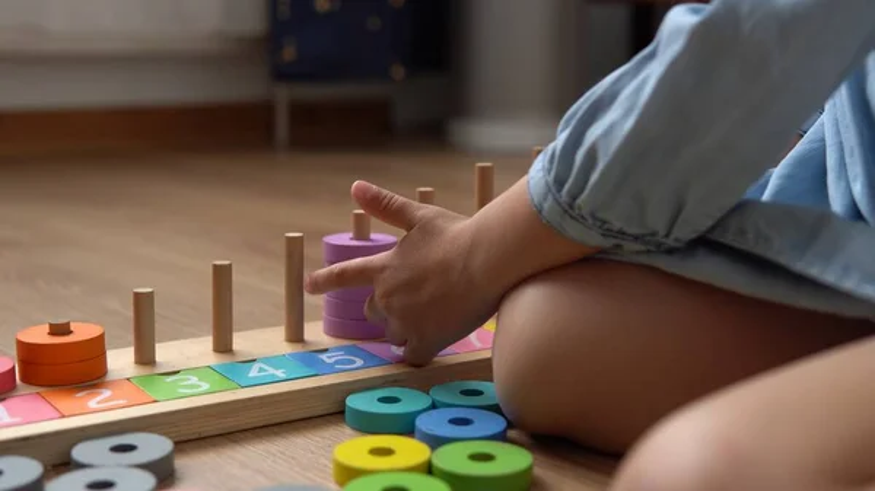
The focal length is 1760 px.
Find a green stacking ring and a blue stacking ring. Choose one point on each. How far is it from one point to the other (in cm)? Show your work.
Green stacking ring: at (385, 410), depth ≈ 69.7 cm
Blue stacking ring: at (460, 426), depth ≈ 68.6 cm
Offset in the image plane ≈ 3.0 cm
Depth offset = 69.7 − 68.6 = 1.1 cm
Straight-line distance = √(offset in the image plane² + depth offset²) = √(3.0² + 1.1²) = 3.2 cm
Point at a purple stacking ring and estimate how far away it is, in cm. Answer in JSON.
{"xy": [355, 246], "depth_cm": 78.9}
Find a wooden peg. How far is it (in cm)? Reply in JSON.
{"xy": [293, 287], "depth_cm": 77.6}
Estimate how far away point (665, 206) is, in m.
0.631
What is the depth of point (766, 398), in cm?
55.4
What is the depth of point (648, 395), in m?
0.655
